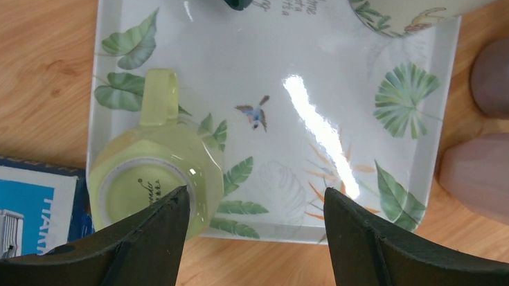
Q1. Trimming the picture strip by strip from its top, does the mug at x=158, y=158 survive longer than the handle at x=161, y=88?
(a) yes (b) no
A1. a

Q2. Which of the mug or the handle leaves more empty space between itself and the top of the image?
(a) the handle (b) the mug
A2. b

Q3. In a vertically flipped version of this photo, is the handle on the left or right?
(a) left (b) right
A3. a

